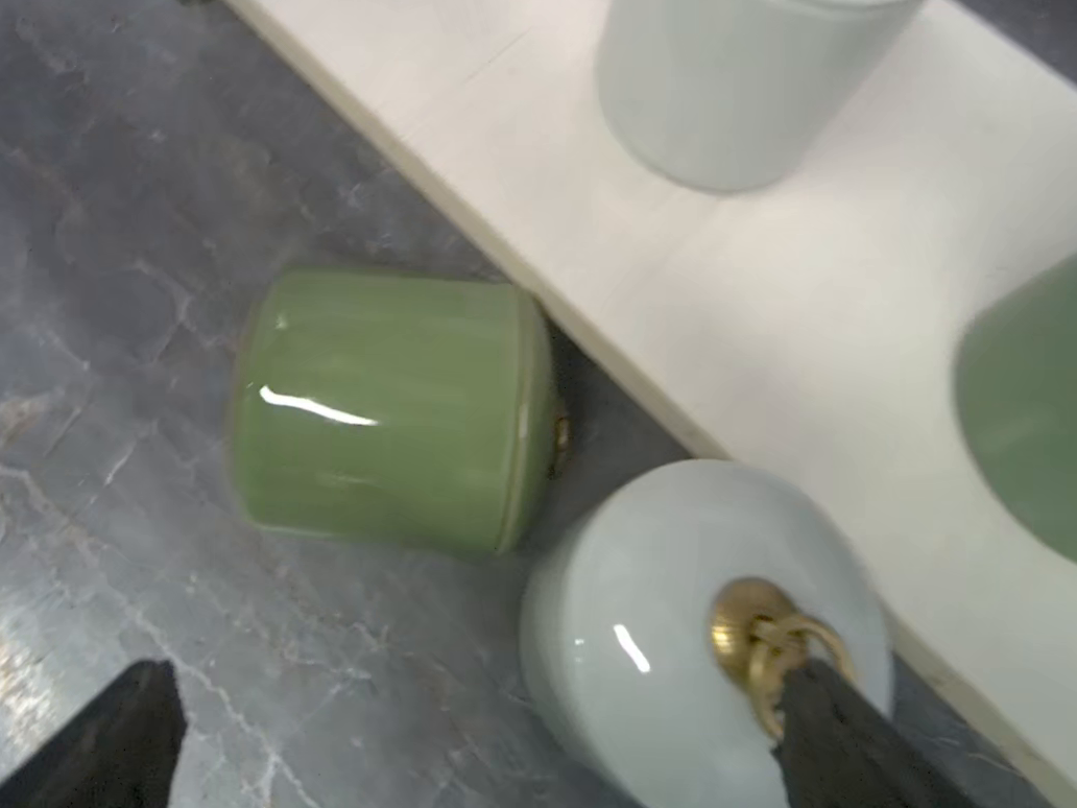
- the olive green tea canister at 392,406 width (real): 8.3 centimeters
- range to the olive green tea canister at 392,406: 16.9 centimeters
